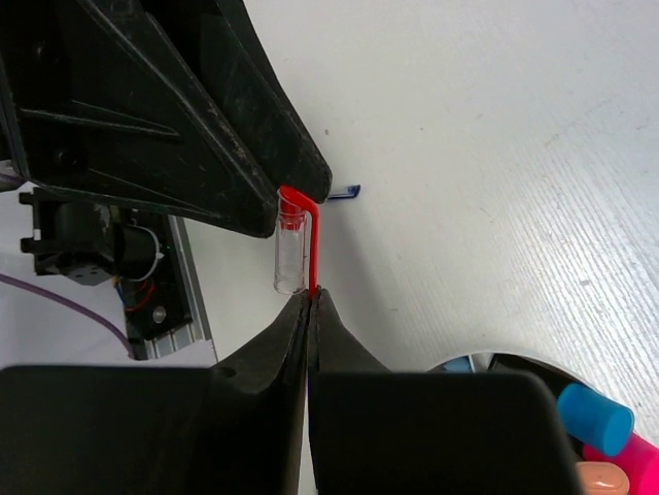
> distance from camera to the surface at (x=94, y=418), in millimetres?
The surface at (x=94, y=418) is at a depth of 31mm.
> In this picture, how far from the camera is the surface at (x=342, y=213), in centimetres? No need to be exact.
Along the camera's viewing axis, the surface at (x=342, y=213) is 41cm out.
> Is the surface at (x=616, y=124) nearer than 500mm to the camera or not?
yes
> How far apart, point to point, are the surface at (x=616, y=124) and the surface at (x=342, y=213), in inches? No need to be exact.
As the crow flies, the surface at (x=616, y=124) to the surface at (x=342, y=213) is 9in.
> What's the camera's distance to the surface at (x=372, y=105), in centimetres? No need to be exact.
Relative to the camera, the surface at (x=372, y=105) sits at a depth of 41cm.
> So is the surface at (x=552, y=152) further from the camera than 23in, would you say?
no
